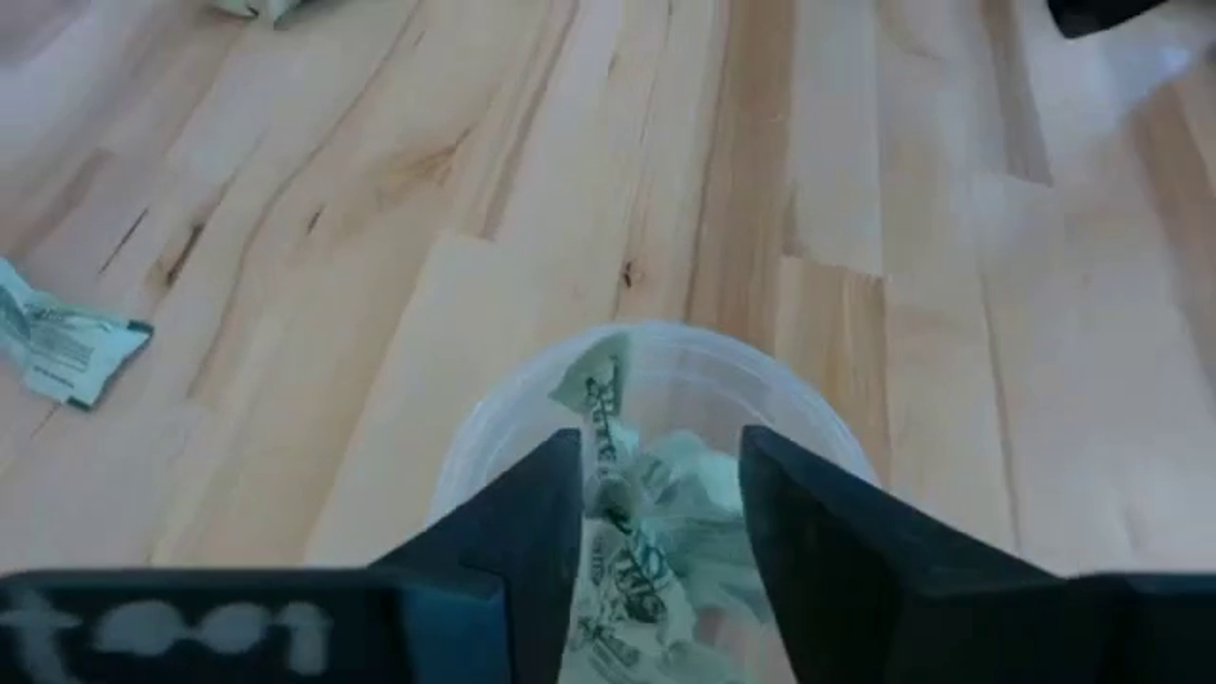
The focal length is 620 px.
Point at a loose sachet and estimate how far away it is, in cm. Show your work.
Pixel: (57, 342)
Endpoints: (34, 390), (72, 305)
Size in pixels = √((72 − 34)² + (390 − 305)²) = 93 px
Physical size ≈ 2.8 cm
Distance from the camera = focal length × physical size / size in pixels = 620 × 2.8 / 93 = 18.7 cm
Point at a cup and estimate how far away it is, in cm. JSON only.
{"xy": [656, 407], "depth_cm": 17.6}
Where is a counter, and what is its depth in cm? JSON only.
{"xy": [382, 228], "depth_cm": 22.9}
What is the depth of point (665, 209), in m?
0.251
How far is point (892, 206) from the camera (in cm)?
27.0
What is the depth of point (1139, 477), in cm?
22.2
